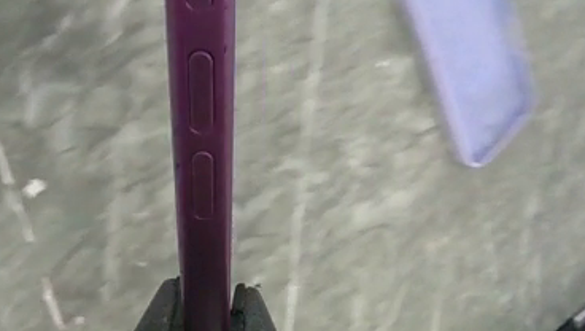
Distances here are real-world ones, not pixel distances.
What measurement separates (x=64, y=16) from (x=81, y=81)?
26mm

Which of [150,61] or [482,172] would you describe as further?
[482,172]

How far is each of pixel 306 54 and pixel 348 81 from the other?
3.3 cm

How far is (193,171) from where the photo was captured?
0.10 meters

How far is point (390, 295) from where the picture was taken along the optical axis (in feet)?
1.35

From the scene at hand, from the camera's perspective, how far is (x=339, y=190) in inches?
14.75

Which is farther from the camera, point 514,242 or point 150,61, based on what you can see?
point 514,242

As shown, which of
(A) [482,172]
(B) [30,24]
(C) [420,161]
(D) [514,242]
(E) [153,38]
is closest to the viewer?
(B) [30,24]

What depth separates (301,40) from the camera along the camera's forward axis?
0.35 meters

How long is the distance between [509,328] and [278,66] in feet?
0.94

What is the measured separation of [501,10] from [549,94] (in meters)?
0.09

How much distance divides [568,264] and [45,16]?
44.0 cm

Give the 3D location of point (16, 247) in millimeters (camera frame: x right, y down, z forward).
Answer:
(-110, 32, 264)

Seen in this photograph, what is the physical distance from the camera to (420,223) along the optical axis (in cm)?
42.2

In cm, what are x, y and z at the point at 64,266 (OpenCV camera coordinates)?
(-9.5, 4.2, 27.7)

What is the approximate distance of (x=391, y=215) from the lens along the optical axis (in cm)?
40.4

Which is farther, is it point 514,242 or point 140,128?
point 514,242

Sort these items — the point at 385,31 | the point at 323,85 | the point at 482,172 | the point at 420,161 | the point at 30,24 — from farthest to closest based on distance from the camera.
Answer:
the point at 482,172, the point at 420,161, the point at 385,31, the point at 323,85, the point at 30,24

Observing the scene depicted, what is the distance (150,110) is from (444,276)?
23.6 cm

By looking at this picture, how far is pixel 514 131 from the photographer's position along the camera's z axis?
454 mm

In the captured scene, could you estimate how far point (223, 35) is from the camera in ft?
0.29

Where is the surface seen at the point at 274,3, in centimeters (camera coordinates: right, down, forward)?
(-0.9, -7.6, 33.3)

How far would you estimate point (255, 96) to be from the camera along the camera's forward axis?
332mm
